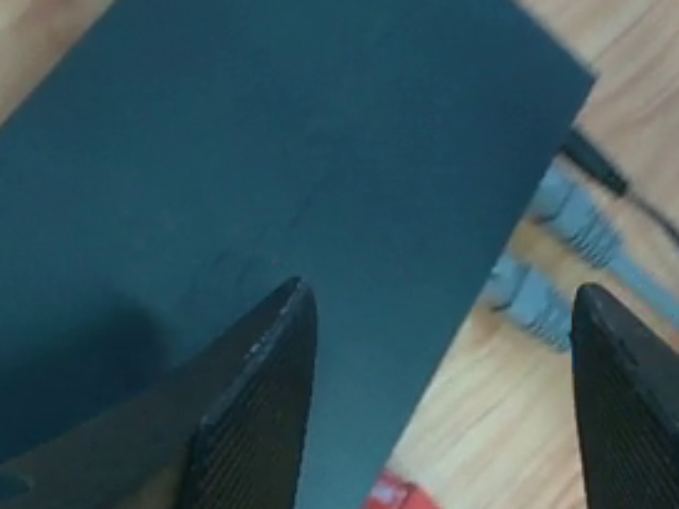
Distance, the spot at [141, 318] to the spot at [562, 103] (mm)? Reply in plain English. About 114 mm, straight-line.
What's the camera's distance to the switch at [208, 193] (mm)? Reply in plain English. That's 195 mm.
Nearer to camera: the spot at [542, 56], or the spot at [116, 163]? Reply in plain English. The spot at [116, 163] is in front.
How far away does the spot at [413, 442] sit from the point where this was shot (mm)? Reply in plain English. Maybe 234 mm.
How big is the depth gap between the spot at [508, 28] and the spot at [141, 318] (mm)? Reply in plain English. 45 mm more distance.
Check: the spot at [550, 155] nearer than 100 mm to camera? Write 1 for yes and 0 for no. 0
